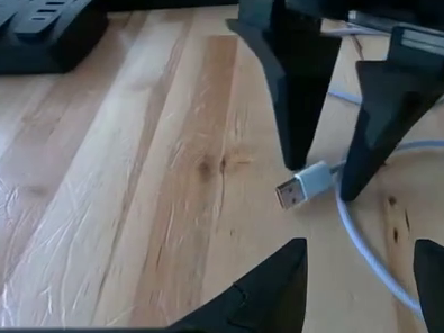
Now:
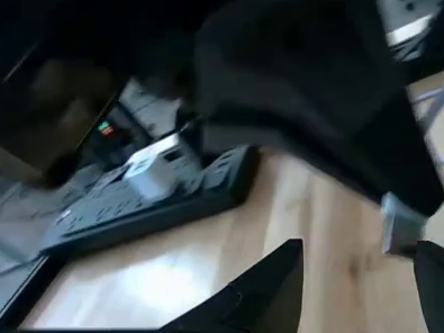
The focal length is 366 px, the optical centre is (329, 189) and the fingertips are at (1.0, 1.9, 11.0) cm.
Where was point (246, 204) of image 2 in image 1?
[74, 72]
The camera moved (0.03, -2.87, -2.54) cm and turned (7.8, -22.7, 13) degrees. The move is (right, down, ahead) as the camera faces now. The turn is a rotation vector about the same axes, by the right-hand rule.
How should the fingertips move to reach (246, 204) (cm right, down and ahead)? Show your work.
In image 1: (74, 72)
Lens distortion: small
Without the rotation = (74, 72) rotated by (-7.8, 22.7, -13) degrees = (242, 174)
Parallax in y = 174 - 204 = -30 px
Pixels from centre = 174 - 189 = -15 px
Depth = (focal length × move down - pixels from centre × move ahead) / parallax = (366 × (-2.87) - (-15) × (-2.54)) / (-30) = (-1050.42 - 38.1) / (-30) = -1088.52 / (-30) = 36.3 cm
Right of the camera = (x - centre x) × depth / focal length = (246 - 329) × 36.3 / 366 = -8.2 cm
Down from the camera = (y - centre y) × depth / focal length = (204 - 189) × 36.3 / 366 = 1.5 cm
From the fingertips = (right, down, depth) - fingertips = (-8.2, 1.5, 36.3) - (1.0, 1.9, 11.0) = (-9.2, -0.4, 25.3) cm
Is that point where the fingertips would close? no
